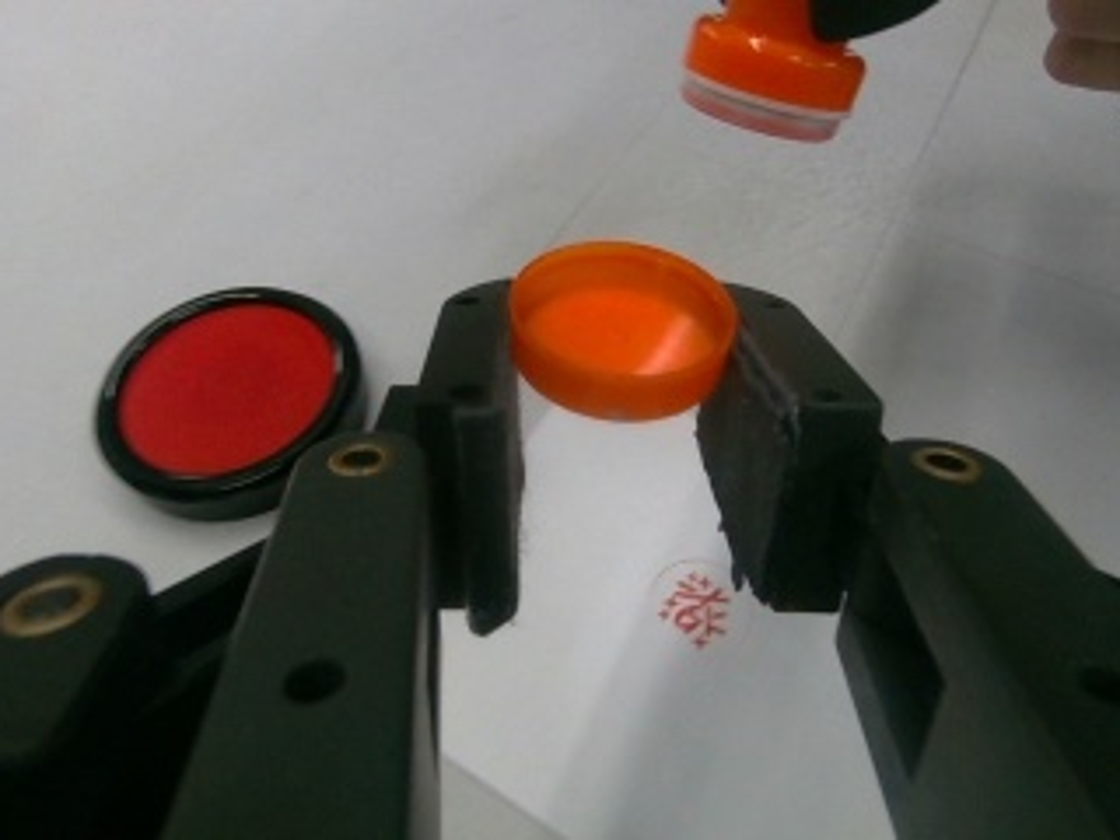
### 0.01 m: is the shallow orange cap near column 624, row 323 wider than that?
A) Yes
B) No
A

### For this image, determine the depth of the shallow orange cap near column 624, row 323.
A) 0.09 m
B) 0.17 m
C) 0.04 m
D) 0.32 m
A

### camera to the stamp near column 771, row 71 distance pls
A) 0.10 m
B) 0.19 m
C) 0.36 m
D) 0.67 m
A

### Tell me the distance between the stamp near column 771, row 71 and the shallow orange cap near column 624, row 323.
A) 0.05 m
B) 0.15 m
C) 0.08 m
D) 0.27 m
A

